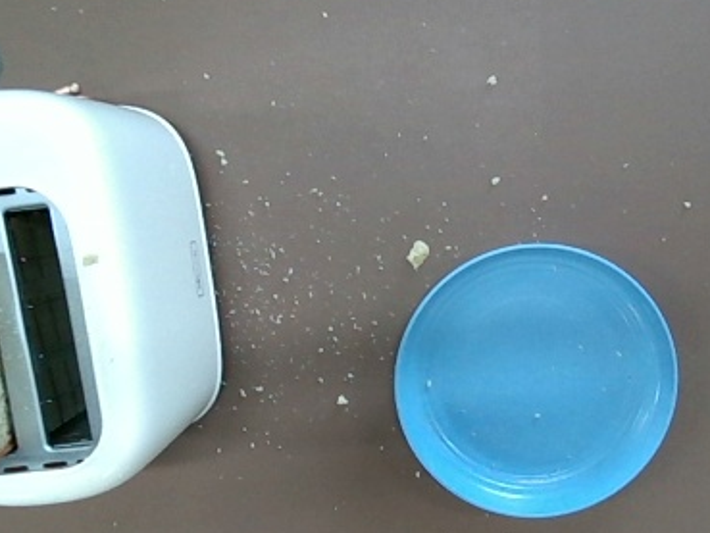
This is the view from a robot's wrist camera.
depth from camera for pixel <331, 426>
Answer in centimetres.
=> 55.7 centimetres
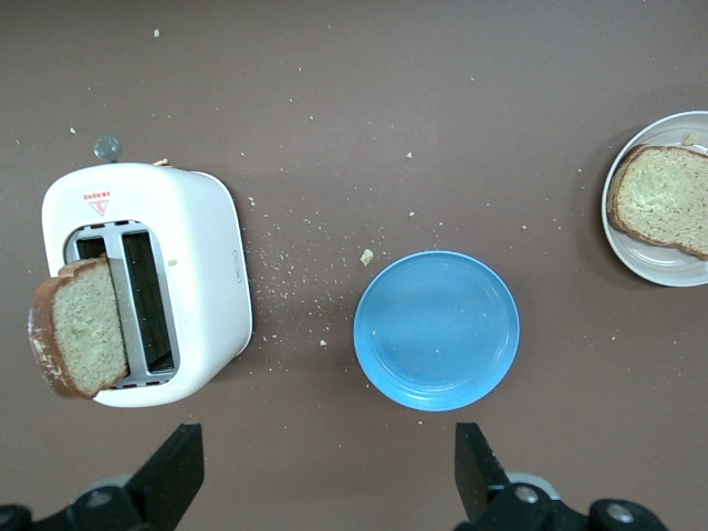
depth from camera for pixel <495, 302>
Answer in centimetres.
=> 51.9 centimetres
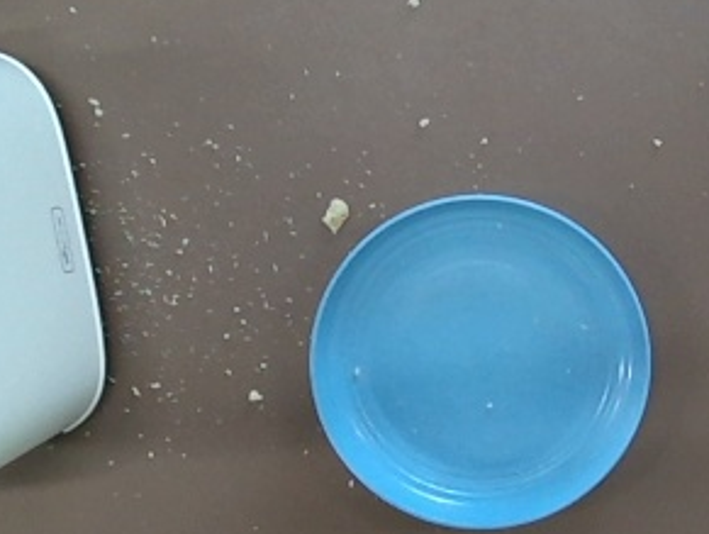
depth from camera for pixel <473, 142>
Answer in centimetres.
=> 55.5 centimetres
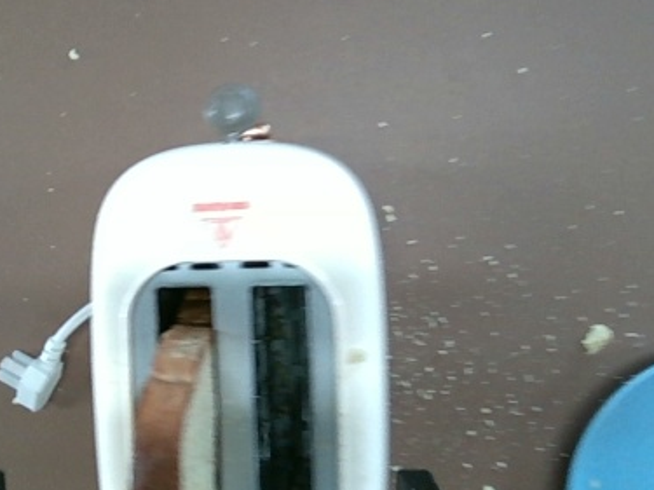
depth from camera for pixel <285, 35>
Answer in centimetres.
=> 43.7 centimetres
